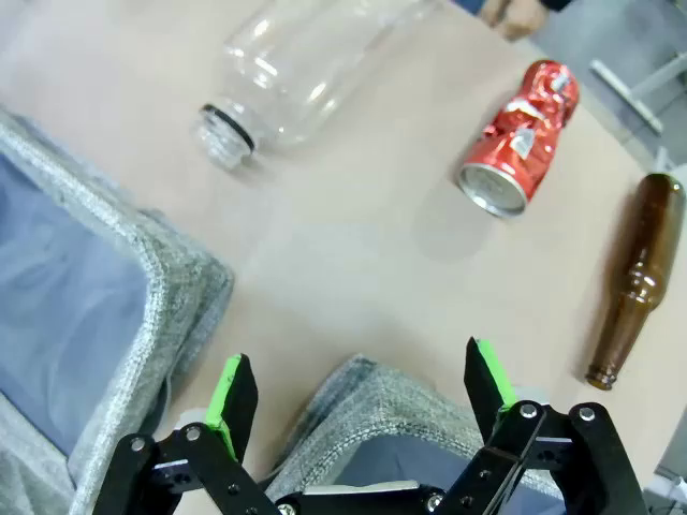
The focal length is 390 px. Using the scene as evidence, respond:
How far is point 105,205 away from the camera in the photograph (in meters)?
0.134

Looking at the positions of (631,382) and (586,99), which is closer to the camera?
(631,382)

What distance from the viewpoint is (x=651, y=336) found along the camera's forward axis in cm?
28.3

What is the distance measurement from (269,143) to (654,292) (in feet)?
1.040

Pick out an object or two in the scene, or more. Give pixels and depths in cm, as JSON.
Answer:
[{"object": "red can", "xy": [520, 134], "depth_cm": 23.0}]

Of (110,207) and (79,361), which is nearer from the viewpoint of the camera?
(110,207)

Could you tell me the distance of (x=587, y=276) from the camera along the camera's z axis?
0.911 feet

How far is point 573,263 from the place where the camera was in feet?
0.909

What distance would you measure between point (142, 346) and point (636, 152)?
170.2cm

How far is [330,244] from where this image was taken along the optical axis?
0.256 m

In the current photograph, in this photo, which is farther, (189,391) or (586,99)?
(586,99)

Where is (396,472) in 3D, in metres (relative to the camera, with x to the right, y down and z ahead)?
(0.036, 0.141, 0.238)

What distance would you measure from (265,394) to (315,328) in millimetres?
54

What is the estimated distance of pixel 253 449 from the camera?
9.30 inches

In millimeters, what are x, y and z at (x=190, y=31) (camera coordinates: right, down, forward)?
(-123, -188, 259)

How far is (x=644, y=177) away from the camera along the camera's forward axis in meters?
0.280

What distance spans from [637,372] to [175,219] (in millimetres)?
406

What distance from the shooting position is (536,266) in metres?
0.272
